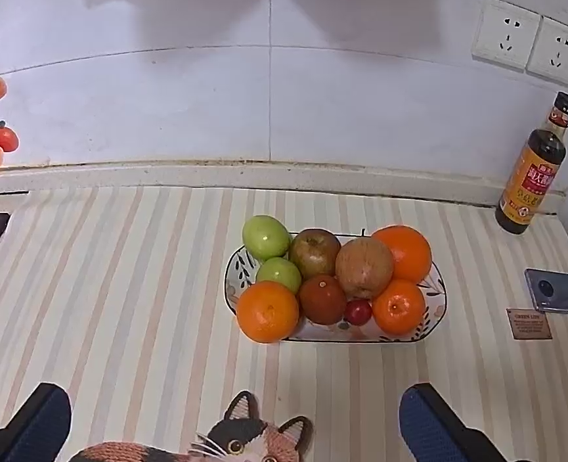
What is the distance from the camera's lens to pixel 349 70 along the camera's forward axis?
19.10 inches

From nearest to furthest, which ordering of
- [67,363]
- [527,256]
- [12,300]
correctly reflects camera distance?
[67,363]
[12,300]
[527,256]

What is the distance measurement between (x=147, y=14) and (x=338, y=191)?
1.234 feet

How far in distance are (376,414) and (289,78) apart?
1.355 ft

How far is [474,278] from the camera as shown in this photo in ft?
1.722

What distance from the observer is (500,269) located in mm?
539

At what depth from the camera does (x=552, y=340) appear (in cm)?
46.0

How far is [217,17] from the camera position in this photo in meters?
0.429

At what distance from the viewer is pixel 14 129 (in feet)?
1.725

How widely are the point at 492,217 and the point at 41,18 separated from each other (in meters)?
0.732

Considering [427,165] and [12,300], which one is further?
[427,165]

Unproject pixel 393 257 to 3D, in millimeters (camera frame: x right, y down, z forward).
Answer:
(127, 28, 452)

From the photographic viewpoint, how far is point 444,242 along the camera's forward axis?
0.566 metres

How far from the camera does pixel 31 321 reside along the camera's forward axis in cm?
43.5

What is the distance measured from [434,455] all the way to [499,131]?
0.572 meters

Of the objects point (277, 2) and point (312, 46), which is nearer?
point (277, 2)

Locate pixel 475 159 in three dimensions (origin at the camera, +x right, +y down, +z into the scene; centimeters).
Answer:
(30.2, -11.6, 57.9)

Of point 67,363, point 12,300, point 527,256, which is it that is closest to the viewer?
point 67,363

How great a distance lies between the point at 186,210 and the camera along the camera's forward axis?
58.0 cm

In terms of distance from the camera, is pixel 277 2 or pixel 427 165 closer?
pixel 277 2

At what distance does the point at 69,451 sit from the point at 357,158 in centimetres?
54.0

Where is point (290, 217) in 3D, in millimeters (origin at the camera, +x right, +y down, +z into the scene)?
(10, -19, 580)

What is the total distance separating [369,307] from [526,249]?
33.0 cm
